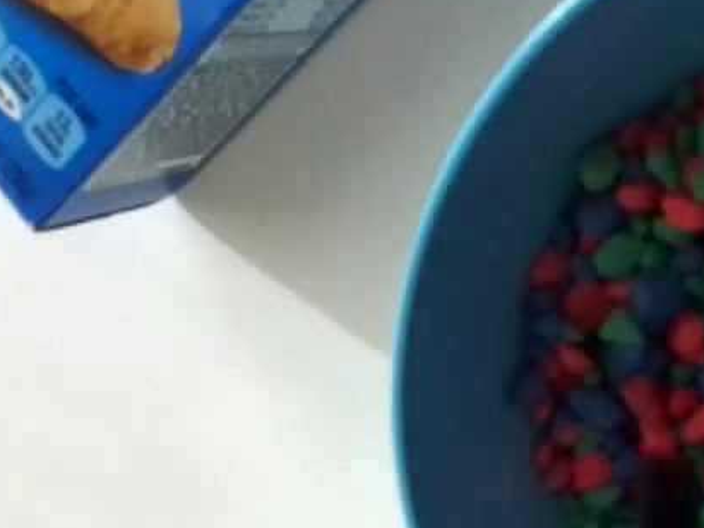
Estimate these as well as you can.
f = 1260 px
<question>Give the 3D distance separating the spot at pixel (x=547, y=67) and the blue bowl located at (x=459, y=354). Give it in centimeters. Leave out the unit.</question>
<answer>5.1</answer>
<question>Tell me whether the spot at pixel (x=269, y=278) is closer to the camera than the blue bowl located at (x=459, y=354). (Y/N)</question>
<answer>N.</answer>
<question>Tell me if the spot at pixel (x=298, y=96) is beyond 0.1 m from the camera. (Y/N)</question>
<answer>Y.</answer>
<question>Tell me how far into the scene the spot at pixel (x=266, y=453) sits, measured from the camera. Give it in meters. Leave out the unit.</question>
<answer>0.308</answer>
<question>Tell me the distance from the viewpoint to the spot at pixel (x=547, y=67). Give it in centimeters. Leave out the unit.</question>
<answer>18.1</answer>
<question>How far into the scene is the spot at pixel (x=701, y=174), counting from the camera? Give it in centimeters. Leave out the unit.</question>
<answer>19.2</answer>
